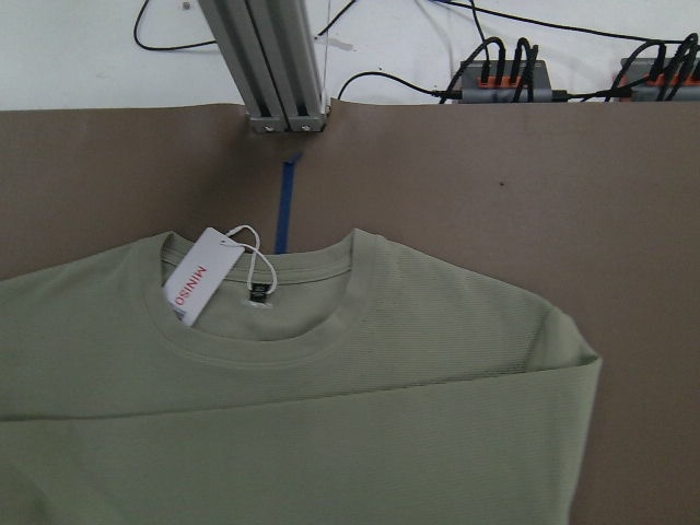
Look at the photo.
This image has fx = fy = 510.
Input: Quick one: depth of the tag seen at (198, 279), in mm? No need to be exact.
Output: 425 millimetres
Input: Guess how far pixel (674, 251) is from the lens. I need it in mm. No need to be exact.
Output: 405 millimetres
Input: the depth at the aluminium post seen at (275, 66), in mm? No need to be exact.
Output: 379 millimetres
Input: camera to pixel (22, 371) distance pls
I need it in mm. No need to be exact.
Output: 414 millimetres
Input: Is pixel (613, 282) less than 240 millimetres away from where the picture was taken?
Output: no
